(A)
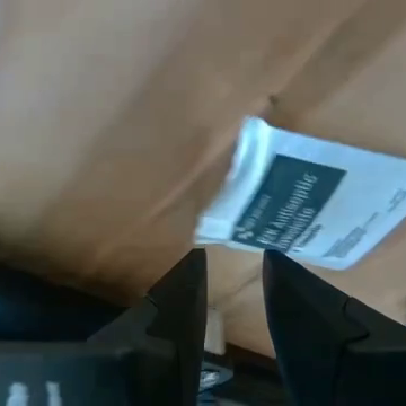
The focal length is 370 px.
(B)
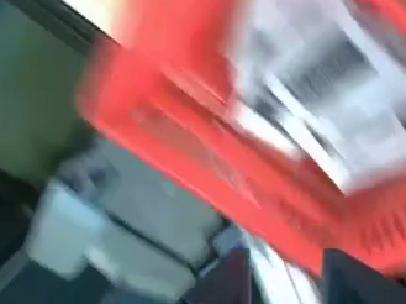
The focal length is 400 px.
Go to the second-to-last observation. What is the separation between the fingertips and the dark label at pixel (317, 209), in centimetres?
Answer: About 3.0 centimeters straight-line.
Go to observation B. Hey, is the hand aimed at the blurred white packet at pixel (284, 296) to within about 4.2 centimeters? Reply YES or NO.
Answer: NO
